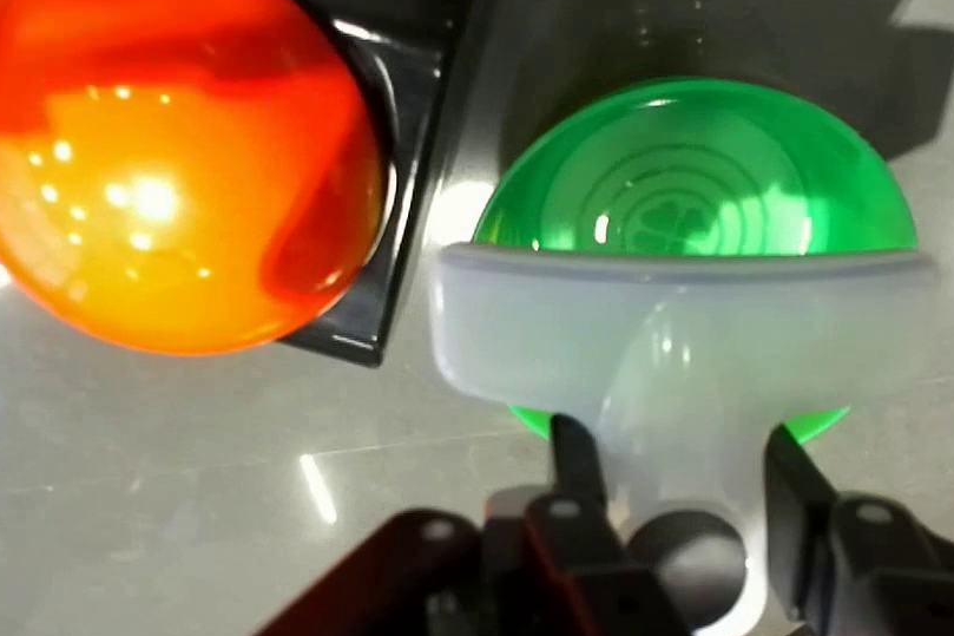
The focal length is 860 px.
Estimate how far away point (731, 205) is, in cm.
25.5
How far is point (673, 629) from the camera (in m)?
0.094
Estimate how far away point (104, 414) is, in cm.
34.7
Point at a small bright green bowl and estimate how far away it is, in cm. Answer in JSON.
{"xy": [692, 163], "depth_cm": 25.0}
